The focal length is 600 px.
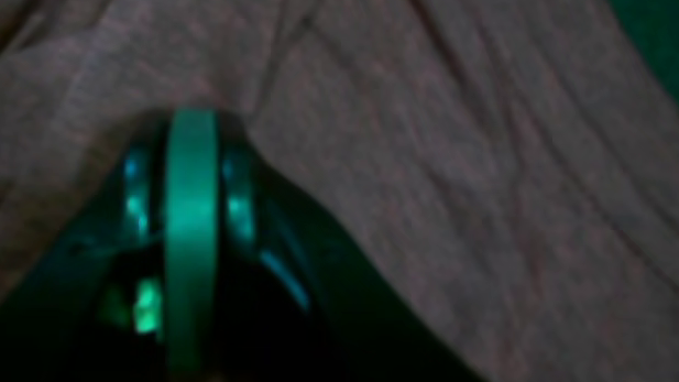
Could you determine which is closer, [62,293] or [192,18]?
[62,293]

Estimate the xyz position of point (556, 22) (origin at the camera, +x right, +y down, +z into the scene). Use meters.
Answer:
(0.041, -0.033, 0.131)

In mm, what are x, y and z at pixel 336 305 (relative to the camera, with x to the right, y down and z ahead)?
(-1, 13, 71)

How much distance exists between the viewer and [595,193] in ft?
0.43

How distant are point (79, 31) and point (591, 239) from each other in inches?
4.19

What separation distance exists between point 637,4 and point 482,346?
7.4cm

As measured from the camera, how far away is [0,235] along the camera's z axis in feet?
0.33

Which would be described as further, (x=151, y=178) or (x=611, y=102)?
(x=611, y=102)

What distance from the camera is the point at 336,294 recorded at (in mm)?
73

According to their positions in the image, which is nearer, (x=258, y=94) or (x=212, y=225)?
(x=212, y=225)

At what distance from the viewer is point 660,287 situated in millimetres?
134

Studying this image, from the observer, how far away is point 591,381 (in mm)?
129

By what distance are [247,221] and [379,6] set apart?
0.192 feet

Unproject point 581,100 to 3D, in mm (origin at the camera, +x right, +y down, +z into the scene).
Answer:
(46, -17, 132)

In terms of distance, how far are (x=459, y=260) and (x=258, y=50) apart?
0.183ft

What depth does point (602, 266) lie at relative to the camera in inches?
5.16

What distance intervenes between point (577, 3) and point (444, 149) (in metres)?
0.04

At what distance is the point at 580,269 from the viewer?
130 mm

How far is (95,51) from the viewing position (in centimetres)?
10.7

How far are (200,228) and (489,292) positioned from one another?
0.06 m

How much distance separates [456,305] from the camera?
0.12 meters
